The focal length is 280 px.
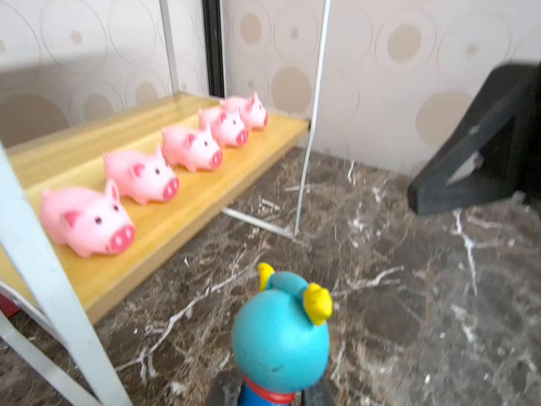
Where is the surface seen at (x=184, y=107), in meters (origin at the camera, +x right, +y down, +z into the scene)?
(-0.104, -0.107, 0.352)

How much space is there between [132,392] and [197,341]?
2.66 inches

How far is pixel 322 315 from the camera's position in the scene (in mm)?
72

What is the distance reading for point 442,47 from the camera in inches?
20.99

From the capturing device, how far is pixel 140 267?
147 millimetres

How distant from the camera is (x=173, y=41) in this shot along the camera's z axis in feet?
2.126

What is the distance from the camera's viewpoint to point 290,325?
74 millimetres

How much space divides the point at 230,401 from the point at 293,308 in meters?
0.029

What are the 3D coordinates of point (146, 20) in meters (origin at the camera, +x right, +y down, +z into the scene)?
(-0.243, -0.332, 0.579)

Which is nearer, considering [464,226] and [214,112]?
[214,112]

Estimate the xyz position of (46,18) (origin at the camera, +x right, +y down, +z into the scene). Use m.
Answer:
(-0.334, -0.255, 0.437)

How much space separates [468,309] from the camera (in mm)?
327

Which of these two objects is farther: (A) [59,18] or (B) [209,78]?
(B) [209,78]

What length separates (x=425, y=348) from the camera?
0.938 feet

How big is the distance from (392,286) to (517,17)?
460mm

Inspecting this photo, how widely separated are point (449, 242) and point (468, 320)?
133 mm

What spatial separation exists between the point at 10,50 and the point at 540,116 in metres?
0.589

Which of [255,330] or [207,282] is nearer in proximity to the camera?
[255,330]

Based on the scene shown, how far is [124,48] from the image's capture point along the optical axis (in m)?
0.552

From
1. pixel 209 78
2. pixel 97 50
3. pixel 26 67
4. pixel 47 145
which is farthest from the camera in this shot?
pixel 209 78

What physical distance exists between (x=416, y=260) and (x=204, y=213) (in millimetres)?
324

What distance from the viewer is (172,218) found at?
0.178 meters

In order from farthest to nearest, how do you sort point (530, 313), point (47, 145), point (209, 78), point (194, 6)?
1. point (209, 78)
2. point (194, 6)
3. point (530, 313)
4. point (47, 145)
